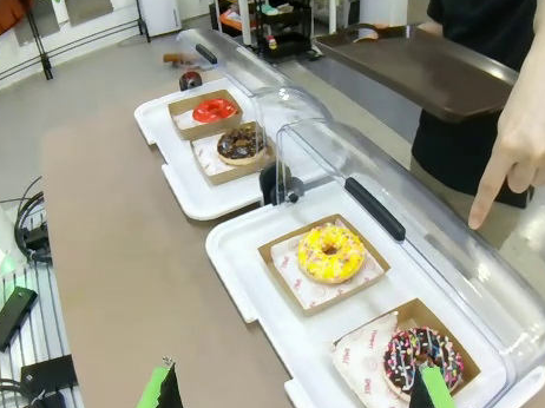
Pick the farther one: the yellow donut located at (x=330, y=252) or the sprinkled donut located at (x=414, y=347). the yellow donut
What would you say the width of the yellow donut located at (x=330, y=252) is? 3.6 in
